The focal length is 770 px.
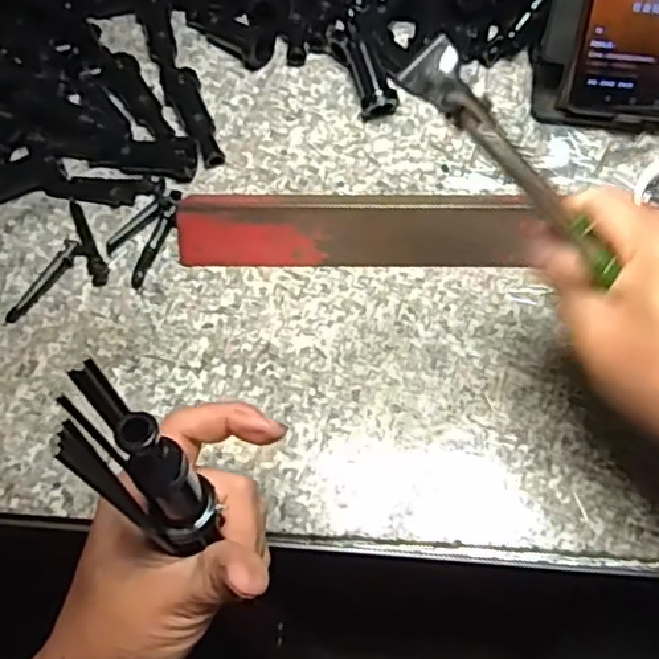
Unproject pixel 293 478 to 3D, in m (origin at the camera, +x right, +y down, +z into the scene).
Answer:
(-0.018, 0.078, 0.405)

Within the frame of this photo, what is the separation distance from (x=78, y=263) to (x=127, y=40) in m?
0.182

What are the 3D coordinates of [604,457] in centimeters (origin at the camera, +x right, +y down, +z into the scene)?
(14.4, 6.7, 39.6)

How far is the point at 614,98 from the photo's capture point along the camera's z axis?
0.459m

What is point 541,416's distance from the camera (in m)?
0.407

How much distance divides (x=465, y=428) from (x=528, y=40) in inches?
10.34

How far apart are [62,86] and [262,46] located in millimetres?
134

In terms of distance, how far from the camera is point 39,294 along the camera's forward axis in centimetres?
46.4

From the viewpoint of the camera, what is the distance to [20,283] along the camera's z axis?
0.470 meters

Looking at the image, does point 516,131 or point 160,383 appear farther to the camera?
point 516,131

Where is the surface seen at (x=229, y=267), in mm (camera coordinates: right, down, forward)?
(-58, -36, 463)

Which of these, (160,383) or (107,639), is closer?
(107,639)

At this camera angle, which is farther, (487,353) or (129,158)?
(129,158)

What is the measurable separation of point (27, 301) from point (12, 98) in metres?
0.139

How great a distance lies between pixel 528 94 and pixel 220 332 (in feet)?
0.840

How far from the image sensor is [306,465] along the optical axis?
1.332 ft

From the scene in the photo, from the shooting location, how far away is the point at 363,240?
44.6 centimetres

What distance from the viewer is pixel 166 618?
0.291m

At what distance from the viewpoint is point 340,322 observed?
0.442 m

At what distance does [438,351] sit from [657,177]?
0.168 meters

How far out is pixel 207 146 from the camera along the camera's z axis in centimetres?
49.2

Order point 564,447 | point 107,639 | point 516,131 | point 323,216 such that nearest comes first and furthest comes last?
point 107,639, point 564,447, point 323,216, point 516,131

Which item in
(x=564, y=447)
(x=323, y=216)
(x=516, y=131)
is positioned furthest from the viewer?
(x=516, y=131)
